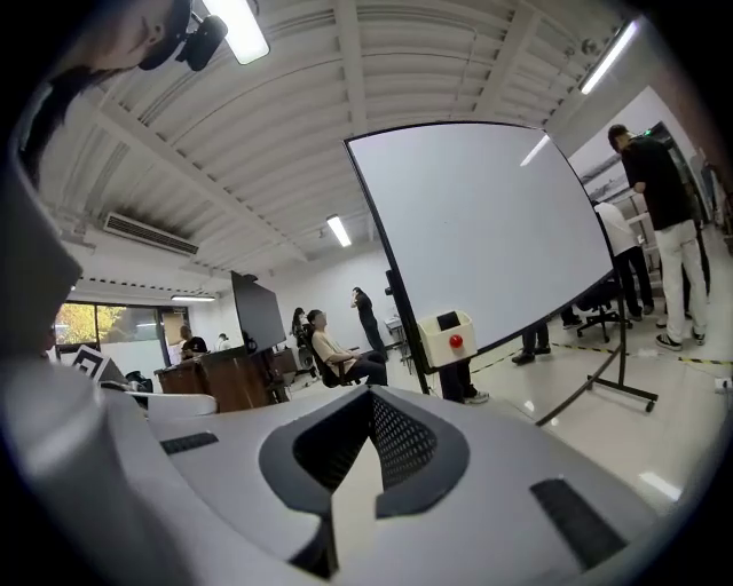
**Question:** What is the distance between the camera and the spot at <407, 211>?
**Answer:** 0.510 m.

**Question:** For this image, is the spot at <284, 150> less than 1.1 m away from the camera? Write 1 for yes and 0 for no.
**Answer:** 0

